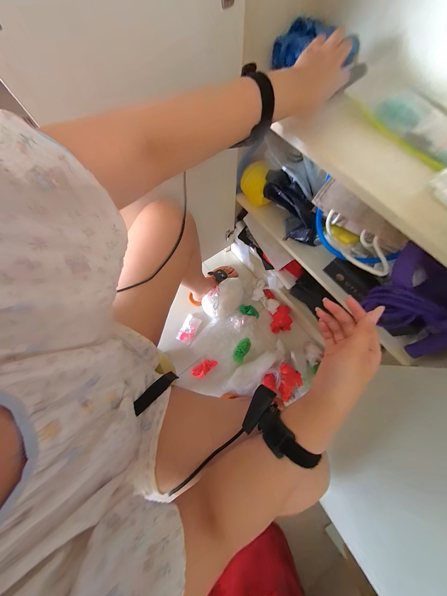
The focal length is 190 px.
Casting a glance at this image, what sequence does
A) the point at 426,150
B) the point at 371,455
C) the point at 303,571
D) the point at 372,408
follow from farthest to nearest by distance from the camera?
the point at 303,571
the point at 372,408
the point at 371,455
the point at 426,150

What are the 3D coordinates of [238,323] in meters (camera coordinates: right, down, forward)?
(0.065, 0.111, 0.837)

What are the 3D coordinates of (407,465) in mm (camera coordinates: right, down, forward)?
(350, 319, 359)

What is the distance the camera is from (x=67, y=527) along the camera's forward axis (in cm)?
17.8

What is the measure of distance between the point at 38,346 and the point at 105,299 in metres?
0.09

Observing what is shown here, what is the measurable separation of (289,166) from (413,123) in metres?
0.23

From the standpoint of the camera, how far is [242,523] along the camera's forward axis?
0.765 feet

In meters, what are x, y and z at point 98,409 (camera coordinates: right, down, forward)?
(-0.186, 0.165, 0.282)

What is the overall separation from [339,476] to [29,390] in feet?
1.74

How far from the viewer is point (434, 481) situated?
32.6 cm

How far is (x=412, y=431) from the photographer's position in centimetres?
41.7

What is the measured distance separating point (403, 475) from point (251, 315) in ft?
1.96

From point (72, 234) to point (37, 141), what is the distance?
0.232 ft

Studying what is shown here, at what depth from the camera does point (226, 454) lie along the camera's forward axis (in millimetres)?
294

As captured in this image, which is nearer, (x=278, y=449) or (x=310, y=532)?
(x=278, y=449)

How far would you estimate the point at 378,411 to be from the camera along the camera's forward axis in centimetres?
48.6

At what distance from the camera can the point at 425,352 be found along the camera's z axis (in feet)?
1.42

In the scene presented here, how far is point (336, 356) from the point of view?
0.824ft

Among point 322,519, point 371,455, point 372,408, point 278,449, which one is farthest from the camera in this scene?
point 322,519

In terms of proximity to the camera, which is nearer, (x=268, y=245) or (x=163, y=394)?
(x=163, y=394)

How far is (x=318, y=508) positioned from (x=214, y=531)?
2.547 ft

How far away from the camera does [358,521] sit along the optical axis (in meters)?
0.29

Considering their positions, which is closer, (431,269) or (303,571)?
(431,269)
